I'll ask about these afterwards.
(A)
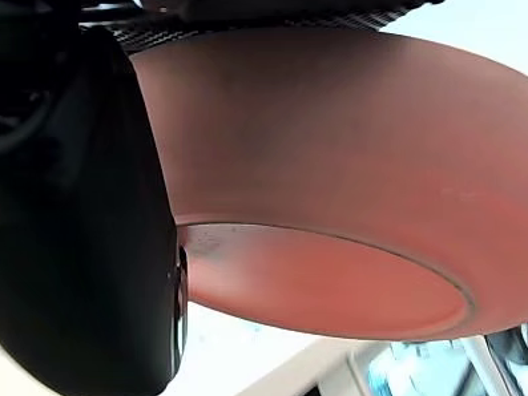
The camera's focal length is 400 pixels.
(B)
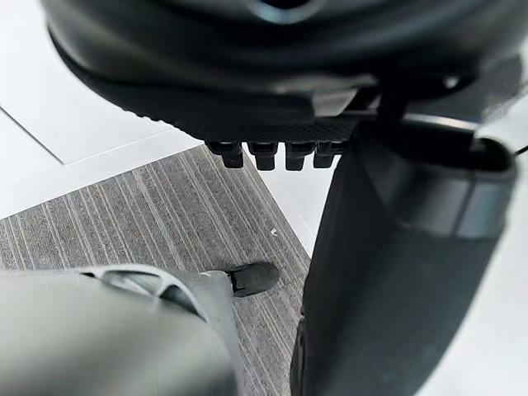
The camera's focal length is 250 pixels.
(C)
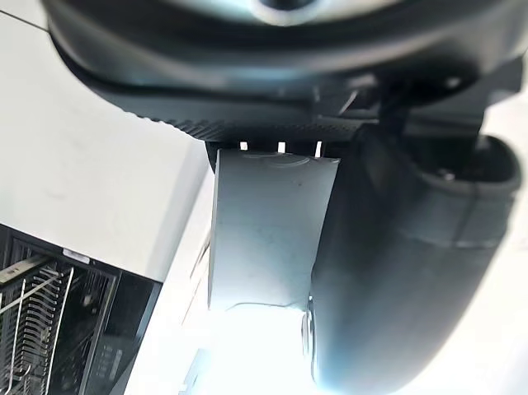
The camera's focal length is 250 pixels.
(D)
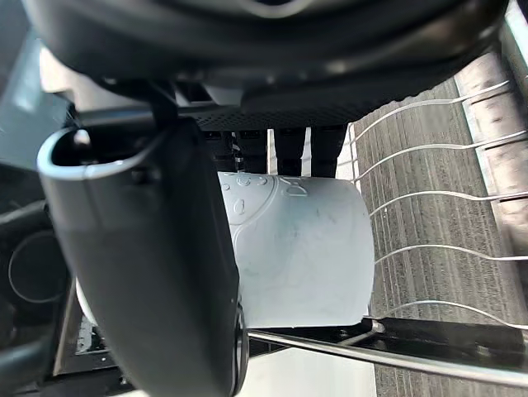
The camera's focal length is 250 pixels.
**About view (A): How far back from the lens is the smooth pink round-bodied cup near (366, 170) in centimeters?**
Approximately 7.6 cm.

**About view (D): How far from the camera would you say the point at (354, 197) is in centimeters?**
Around 10.6 cm.

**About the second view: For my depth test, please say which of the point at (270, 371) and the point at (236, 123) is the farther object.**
The point at (270, 371), I'd say.

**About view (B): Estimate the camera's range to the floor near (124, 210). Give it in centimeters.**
60.0 cm from the camera.

